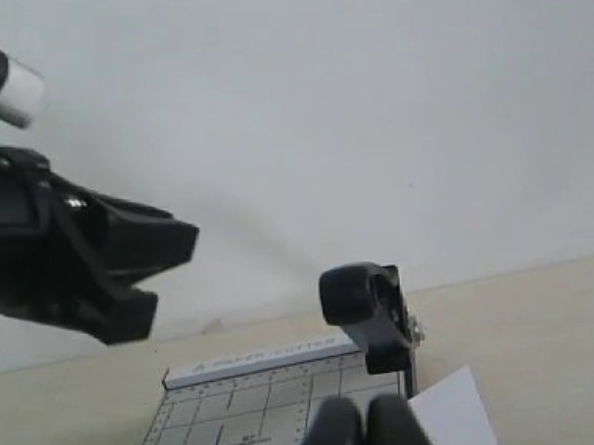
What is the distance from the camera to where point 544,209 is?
651 millimetres

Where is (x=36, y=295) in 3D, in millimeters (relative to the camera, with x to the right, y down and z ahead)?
(-122, 35, 379)

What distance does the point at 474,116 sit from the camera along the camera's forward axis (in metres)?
0.631

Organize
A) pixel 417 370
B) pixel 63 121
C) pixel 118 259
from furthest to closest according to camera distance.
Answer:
pixel 63 121
pixel 417 370
pixel 118 259

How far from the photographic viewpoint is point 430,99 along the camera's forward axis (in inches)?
24.83

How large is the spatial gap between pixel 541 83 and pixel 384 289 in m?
0.387

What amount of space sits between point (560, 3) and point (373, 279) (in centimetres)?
41.2

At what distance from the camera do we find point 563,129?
2.044 feet

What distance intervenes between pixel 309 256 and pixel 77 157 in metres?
0.219

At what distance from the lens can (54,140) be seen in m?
0.697

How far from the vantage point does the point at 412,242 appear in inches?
26.79

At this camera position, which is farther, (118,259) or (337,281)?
(118,259)

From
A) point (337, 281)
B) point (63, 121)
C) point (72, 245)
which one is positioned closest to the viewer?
point (337, 281)

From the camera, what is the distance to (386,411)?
10.8 cm

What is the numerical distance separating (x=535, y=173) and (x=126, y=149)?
13.87 inches

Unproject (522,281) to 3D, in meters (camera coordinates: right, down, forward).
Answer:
(0.197, 0.051, 0.659)

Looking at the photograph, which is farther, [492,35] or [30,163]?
[492,35]

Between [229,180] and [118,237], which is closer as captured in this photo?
[118,237]

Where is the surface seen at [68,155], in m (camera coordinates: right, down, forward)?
(-0.198, -0.058, 0.700)

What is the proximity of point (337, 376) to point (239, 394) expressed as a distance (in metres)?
0.072

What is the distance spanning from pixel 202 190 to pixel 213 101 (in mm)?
81

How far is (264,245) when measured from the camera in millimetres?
704

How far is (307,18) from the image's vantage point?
62.3cm
